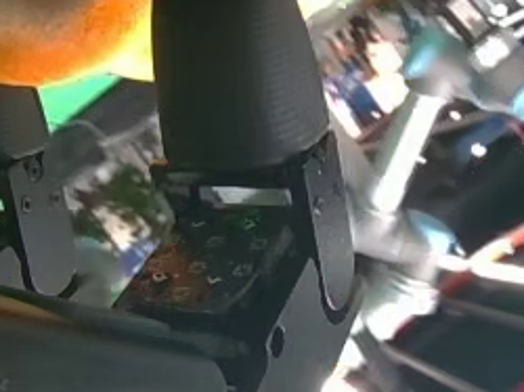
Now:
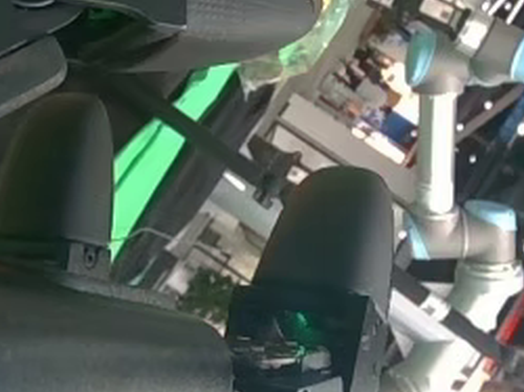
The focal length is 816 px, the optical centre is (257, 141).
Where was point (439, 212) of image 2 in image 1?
[380, 209]
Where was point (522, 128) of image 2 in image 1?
[479, 150]
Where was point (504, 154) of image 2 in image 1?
[453, 167]
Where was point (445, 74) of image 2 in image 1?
[441, 78]
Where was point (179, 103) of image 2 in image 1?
hidden
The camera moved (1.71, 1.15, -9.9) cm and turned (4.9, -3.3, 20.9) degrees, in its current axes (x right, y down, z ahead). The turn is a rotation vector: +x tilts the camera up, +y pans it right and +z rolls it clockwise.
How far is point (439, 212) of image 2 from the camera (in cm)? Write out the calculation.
Match in image 1: (380, 209)
Lens distortion: small
Without the rotation = (380, 209) rotated by (-4.9, 3.3, -20.9) degrees = (458, 221)
Shift in x = 458 - 439 = 19 px
Pixels from centre = 458 - 257 = 201 px
Depth = (focal length × move right - pixels from centre × move ahead) / shift = (816 × 1.71 - 201 × (-9.9)) / 19 = (1395.36 - (-1989.9)) / 19 = 3385.26 / 19 = 178.2 cm
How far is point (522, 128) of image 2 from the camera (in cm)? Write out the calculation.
Match in image 1: (479, 150)
Lens distortion: small
Without the rotation = (479, 150) rotated by (-4.9, 3.3, -20.9) degrees = (530, 129)
Shift in x = 530 - 522 = 8 px, too small to triangulate
Depth by eye ≈ 649.9 cm
